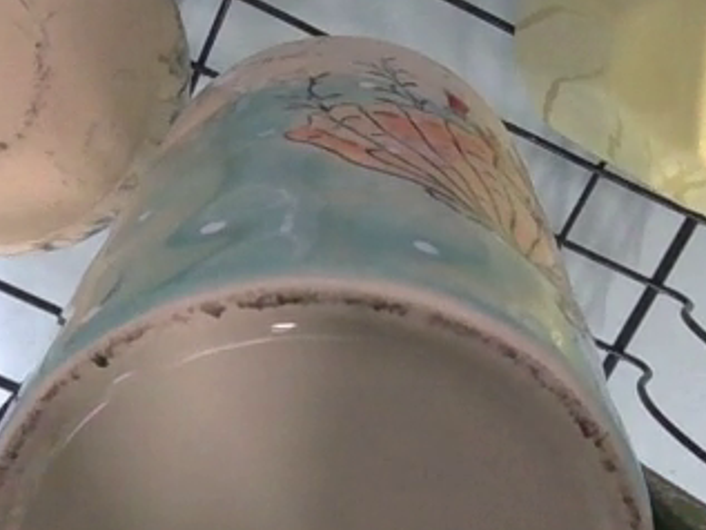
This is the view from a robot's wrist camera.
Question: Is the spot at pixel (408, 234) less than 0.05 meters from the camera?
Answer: no

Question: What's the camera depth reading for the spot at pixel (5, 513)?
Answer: approximately 0.099 meters

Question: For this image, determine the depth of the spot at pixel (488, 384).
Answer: approximately 0.096 meters

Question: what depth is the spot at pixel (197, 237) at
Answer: approximately 0.108 meters

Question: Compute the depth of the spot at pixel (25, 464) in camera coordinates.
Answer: approximately 0.098 meters

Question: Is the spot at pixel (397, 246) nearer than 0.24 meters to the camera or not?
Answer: yes

